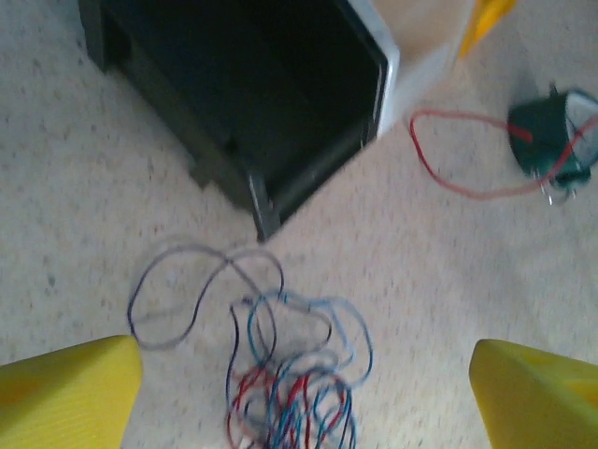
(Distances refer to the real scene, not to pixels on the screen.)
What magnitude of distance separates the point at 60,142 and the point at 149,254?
0.082m

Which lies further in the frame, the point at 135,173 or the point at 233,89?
the point at 233,89

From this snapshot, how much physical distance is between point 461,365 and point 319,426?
0.495 ft

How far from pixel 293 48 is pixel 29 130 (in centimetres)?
17.2

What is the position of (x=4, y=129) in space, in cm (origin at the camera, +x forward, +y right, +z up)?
(19.7, -16.2, 5.2)

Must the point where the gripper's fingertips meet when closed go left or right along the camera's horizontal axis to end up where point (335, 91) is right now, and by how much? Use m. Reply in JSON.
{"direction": "right", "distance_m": 0.024}

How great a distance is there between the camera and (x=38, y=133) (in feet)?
0.670

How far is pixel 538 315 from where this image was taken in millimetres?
386

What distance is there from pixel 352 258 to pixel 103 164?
0.613 feet

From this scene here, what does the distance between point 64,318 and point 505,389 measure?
0.709ft

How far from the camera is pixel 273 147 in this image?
26.4 centimetres

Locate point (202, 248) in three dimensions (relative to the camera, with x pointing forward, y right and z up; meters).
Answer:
(0.239, -0.063, -0.016)

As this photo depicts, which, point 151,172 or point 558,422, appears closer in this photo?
point 558,422

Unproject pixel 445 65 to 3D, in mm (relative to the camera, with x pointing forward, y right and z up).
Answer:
(306, 124, 135)

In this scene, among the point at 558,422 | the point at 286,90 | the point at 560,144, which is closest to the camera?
the point at 558,422

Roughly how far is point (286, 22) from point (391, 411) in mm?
303

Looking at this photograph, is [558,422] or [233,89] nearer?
[558,422]

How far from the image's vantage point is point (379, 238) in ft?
0.993

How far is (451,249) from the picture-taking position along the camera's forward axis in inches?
13.33

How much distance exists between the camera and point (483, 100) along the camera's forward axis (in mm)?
378

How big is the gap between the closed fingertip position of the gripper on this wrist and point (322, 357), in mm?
189

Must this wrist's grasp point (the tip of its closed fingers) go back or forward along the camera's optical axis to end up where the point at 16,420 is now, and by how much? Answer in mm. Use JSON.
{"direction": "back", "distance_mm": 37}

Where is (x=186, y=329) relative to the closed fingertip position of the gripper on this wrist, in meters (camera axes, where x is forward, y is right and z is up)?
(0.137, -0.073, -0.033)

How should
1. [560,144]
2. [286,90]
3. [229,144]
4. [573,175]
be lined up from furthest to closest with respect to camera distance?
1. [573,175]
2. [560,144]
3. [286,90]
4. [229,144]

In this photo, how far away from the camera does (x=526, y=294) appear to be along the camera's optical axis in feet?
1.246

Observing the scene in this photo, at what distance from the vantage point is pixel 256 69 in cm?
26.4

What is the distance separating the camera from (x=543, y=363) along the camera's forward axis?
0.074 metres
